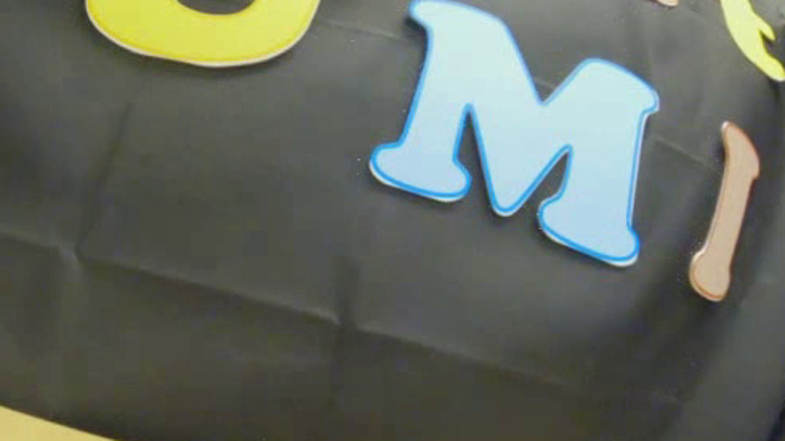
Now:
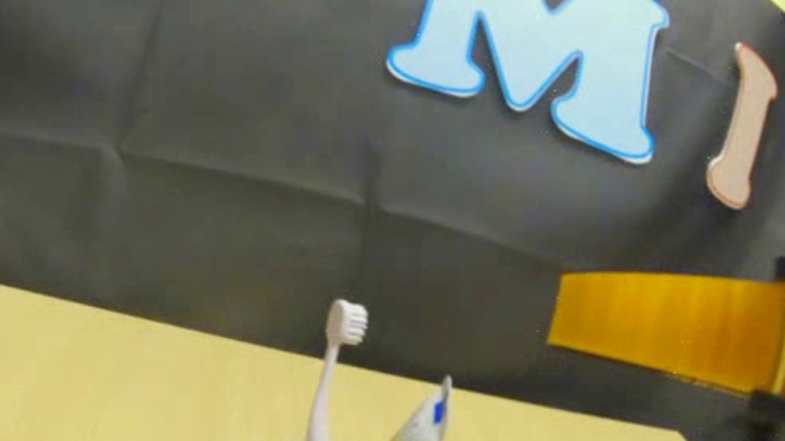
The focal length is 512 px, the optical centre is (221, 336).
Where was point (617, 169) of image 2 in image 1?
[601, 273]
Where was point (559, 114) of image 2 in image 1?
[546, 218]
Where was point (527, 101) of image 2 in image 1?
[514, 205]
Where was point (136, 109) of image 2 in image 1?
[103, 206]
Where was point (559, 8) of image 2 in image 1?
[550, 98]
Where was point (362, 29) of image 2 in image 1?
[346, 124]
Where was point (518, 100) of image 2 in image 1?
[504, 203]
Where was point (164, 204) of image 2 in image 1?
[126, 311]
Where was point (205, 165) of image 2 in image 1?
[173, 272]
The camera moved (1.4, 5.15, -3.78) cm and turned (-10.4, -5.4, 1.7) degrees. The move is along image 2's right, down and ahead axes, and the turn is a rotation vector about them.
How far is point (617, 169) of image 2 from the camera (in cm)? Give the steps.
In image 1: (601, 273)
Lens distortion: too large to triangulate
Depth ≈ 55.2 cm
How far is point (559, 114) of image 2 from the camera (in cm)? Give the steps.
In image 1: (546, 218)
Lens distortion: too large to triangulate
Depth ≈ 52.4 cm
